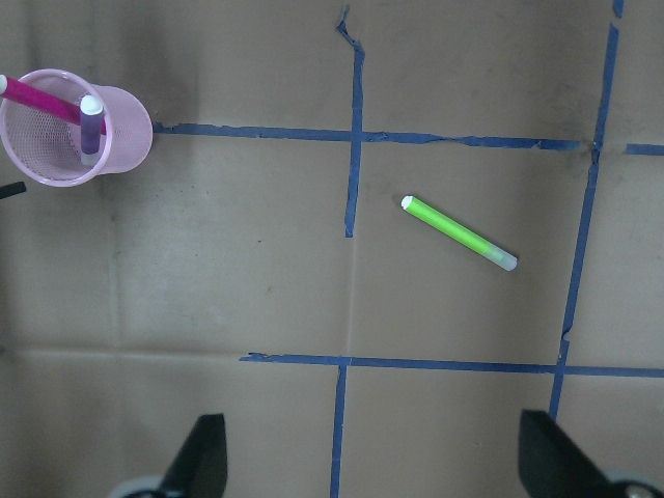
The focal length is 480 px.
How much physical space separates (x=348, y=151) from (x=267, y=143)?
80 millimetres

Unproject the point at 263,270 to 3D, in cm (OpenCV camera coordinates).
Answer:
(-7.8, 2.6, 50.1)

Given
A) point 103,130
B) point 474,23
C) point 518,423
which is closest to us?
point 103,130

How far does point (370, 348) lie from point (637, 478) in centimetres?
35.5

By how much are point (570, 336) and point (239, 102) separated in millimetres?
423

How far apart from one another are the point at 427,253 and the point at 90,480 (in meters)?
0.471

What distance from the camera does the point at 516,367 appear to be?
52.6 centimetres

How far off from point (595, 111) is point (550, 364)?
0.879 feet

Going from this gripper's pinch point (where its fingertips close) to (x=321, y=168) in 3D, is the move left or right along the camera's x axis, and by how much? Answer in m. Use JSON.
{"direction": "left", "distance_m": 0.028}

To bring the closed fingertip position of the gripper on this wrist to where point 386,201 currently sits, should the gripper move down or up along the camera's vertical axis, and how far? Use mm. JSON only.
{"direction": "up", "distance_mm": 104}

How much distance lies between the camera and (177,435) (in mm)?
545

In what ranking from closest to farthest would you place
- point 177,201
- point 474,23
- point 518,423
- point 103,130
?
point 103,130
point 474,23
point 177,201
point 518,423

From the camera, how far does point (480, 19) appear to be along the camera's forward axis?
1.464 ft

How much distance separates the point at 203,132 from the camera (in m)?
0.470

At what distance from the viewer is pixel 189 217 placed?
1.603 ft

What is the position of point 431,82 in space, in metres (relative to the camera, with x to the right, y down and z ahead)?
(0.089, -0.156, 0.459)

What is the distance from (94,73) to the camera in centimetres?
45.8

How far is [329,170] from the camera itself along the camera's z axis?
0.478 metres

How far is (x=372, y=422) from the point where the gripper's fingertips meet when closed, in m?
0.407

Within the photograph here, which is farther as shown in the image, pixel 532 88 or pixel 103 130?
pixel 532 88

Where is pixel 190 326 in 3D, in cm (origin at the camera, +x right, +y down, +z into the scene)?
(-15.8, 8.7, 51.5)

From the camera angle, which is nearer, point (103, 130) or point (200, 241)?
point (103, 130)

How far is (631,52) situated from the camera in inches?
17.80

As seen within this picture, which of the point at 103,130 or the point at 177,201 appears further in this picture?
the point at 177,201

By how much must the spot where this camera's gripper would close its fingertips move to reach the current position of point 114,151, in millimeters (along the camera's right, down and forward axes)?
(-193, -137, 232)

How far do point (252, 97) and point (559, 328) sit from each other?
399 mm

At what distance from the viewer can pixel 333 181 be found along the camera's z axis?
48.0 centimetres
